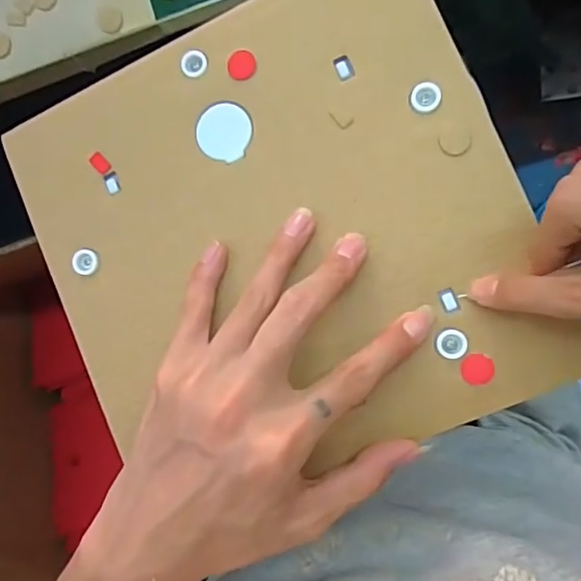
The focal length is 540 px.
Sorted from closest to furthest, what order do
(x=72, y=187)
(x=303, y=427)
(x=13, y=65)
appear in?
(x=303, y=427)
(x=72, y=187)
(x=13, y=65)

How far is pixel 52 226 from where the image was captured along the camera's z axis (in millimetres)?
265

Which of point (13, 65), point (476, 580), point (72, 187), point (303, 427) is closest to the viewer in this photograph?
point (303, 427)

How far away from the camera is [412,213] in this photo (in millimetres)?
249

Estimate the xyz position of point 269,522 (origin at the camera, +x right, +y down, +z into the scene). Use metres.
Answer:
(-0.008, 0.092, 0.212)

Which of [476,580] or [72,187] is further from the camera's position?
[72,187]

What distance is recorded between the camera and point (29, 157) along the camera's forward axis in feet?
0.873

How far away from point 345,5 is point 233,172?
0.092m

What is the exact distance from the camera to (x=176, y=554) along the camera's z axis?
0.211 metres

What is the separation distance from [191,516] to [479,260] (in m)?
0.160

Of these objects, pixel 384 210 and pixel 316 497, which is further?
pixel 384 210

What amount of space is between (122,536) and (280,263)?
0.437ft

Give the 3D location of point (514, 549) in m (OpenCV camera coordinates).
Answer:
(0.098, 0.114, 0.241)

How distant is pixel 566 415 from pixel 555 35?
0.716 meters

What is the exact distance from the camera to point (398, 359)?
9.13 inches

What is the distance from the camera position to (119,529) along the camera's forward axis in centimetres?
22.1

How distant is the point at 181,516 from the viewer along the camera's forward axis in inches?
8.28

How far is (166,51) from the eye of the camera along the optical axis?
0.263 metres

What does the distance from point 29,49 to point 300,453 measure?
27.4 centimetres

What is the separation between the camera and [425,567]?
25.2cm

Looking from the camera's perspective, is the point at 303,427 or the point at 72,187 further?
the point at 72,187

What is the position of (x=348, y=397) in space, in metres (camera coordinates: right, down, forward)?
(0.023, 0.043, 0.218)

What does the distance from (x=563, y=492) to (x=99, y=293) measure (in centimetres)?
27.5
